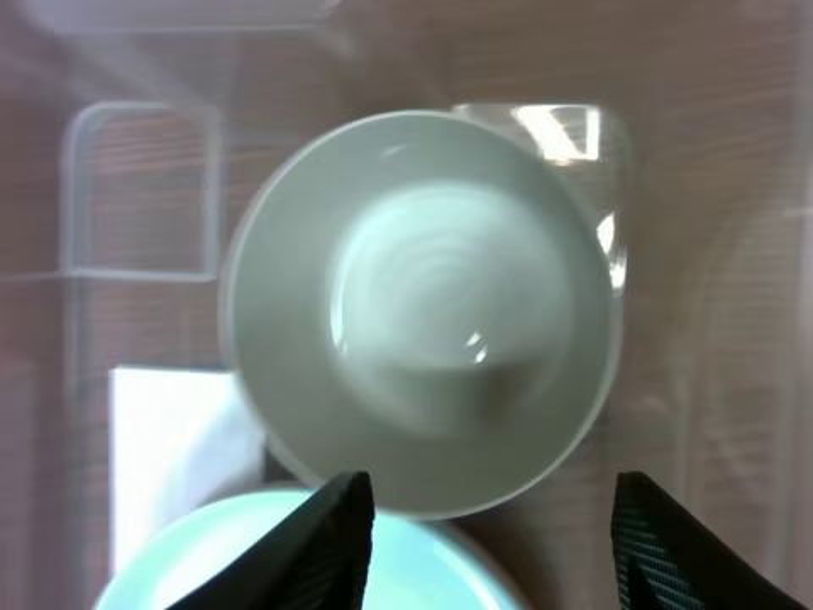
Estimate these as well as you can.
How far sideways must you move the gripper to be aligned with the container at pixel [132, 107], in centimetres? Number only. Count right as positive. -15.7
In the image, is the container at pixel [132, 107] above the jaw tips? yes
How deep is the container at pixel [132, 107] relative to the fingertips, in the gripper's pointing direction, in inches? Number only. 7.2
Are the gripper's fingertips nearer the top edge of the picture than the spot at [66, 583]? yes
